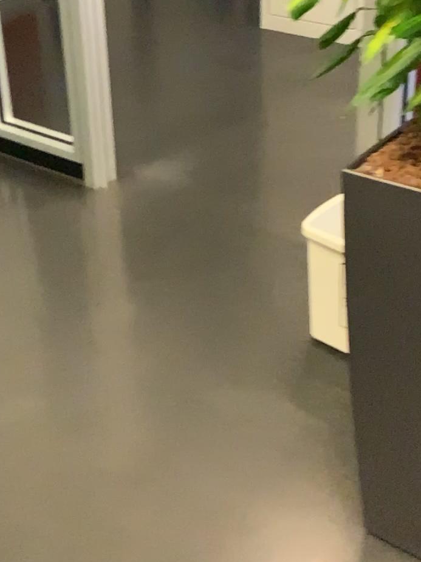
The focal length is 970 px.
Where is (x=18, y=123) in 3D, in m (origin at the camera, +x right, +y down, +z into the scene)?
(-0.67, -0.55, 3.32)

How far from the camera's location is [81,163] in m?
3.10

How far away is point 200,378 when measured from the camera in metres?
2.28

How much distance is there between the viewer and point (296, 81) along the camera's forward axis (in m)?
3.89

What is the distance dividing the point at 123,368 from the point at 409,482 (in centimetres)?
82

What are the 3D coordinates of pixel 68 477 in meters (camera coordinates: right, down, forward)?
(-0.29, 0.40, 2.00)

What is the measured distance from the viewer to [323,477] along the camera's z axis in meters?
1.98

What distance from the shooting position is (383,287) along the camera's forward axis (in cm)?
155

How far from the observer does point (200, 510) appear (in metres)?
1.92

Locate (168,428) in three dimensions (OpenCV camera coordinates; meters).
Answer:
(-0.09, 0.32, 2.13)

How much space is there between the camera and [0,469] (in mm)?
2025

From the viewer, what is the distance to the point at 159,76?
4.00 metres

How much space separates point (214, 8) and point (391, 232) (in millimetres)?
3608

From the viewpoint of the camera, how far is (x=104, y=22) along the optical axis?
4.38 m
